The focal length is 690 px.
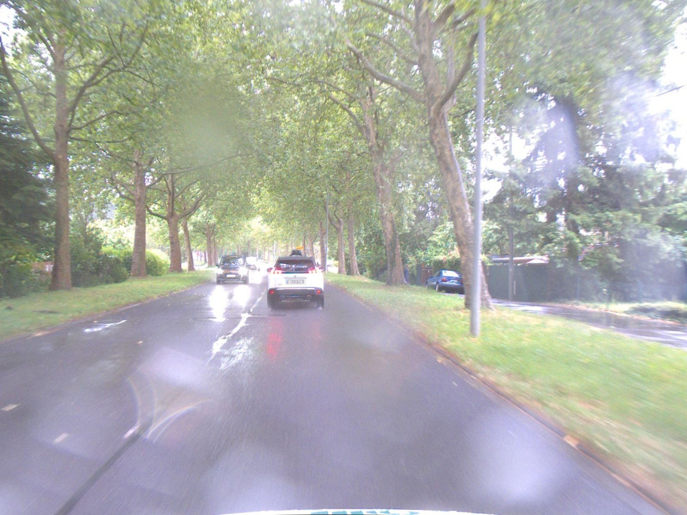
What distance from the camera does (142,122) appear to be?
92.9 feet

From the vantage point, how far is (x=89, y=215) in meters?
50.3

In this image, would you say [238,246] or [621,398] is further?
[238,246]

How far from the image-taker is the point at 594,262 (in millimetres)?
27886

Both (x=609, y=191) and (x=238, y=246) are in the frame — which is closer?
(x=238, y=246)

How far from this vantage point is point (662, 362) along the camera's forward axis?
33.2ft

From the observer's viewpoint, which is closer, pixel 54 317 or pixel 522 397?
pixel 522 397

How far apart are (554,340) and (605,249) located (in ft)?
55.2

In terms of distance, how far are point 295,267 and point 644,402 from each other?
47.5 ft

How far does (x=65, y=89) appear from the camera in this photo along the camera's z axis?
86.3 ft

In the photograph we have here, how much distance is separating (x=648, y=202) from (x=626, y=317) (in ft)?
30.4

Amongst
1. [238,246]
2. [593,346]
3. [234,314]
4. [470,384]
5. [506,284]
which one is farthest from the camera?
[506,284]

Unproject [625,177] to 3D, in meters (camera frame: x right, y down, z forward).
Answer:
(11.47, -3.09, 28.45)

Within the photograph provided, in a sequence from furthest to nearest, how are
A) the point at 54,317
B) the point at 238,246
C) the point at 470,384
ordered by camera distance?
the point at 238,246, the point at 54,317, the point at 470,384

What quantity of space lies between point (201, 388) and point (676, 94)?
28881 mm

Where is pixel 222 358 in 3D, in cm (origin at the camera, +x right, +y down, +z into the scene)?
(-185, 147, 1059)

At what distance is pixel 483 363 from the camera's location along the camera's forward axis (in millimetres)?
9704

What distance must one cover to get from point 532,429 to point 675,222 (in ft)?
89.1

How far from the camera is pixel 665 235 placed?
2935cm

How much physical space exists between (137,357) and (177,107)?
2286cm

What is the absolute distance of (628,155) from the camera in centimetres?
3026

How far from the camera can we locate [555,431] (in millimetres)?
6339

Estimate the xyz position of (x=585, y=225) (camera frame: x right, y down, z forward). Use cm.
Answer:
(955, -122, 2757)
